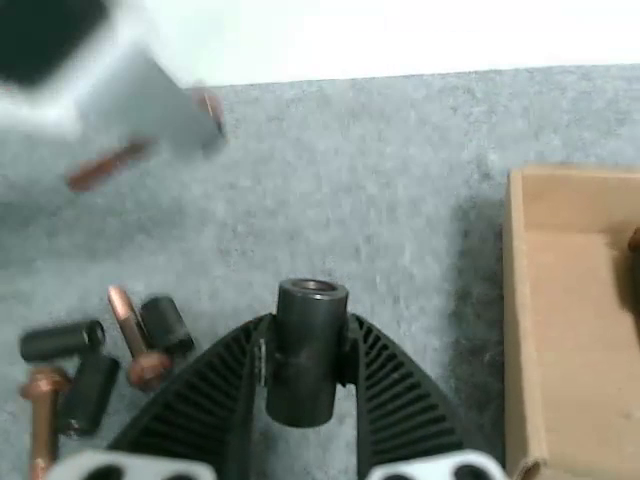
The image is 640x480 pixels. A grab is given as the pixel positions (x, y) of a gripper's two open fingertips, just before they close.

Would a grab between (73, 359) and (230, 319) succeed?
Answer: No

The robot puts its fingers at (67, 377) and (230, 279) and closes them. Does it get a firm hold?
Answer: No

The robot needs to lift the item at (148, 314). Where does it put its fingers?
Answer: [[149, 284], [157, 409]]

